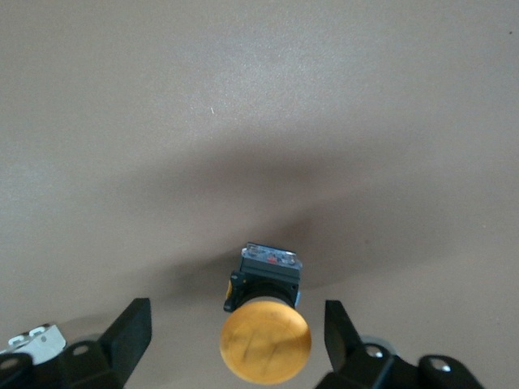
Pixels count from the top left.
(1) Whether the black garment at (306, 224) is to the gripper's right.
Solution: no black garment visible
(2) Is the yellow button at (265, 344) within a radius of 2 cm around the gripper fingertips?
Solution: no
